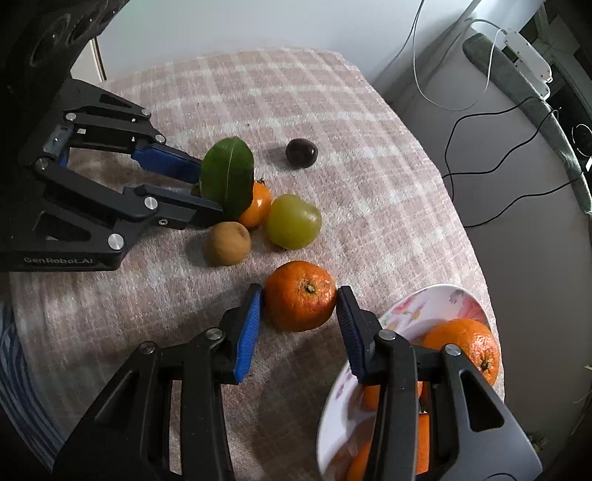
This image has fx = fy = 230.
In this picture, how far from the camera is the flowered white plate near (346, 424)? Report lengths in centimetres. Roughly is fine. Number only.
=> 10
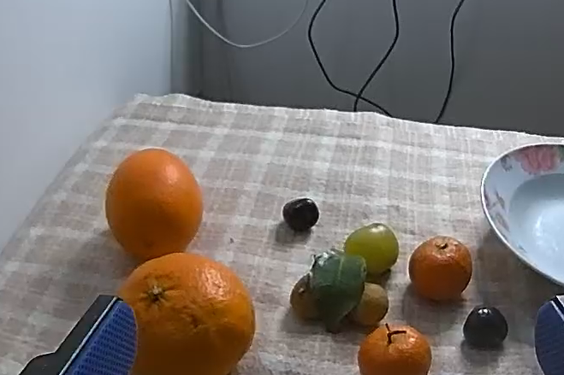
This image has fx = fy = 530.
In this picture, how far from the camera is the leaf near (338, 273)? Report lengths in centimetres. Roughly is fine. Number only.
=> 30
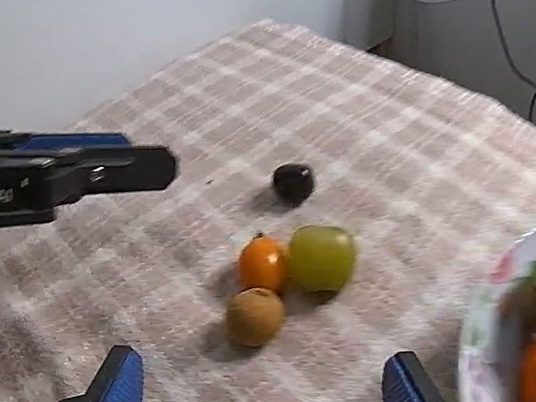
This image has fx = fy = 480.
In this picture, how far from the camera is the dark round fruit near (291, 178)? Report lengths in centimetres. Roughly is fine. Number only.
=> 26
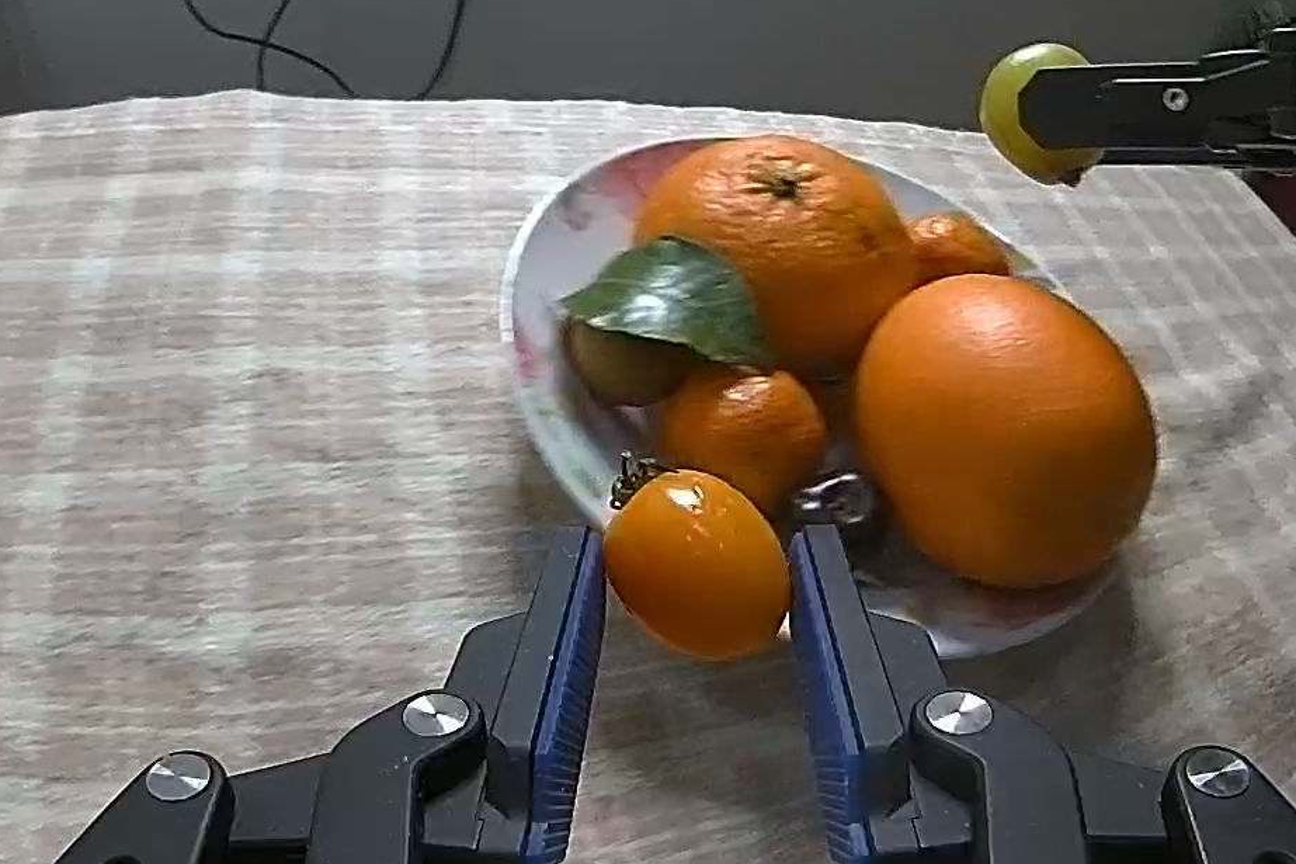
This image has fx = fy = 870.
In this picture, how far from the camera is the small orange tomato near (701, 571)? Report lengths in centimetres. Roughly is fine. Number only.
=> 11
